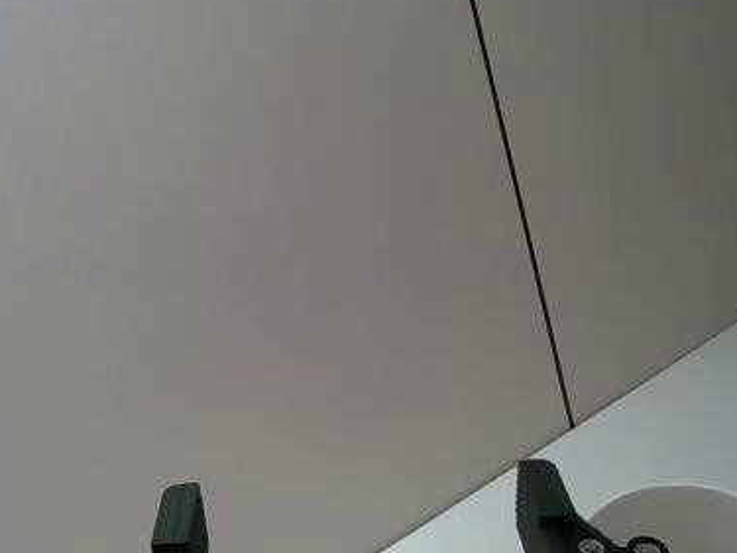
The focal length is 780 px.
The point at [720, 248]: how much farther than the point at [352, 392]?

169 millimeters, approximately.

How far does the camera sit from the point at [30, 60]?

The camera is 394 millimeters from the point at [30, 60].

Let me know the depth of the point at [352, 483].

Close to 547 millimeters.

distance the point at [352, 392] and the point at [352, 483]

That's roughly 66 millimeters.

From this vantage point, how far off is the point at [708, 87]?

Depth: 659 millimeters.

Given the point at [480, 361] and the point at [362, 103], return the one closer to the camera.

The nearer one is the point at [362, 103].

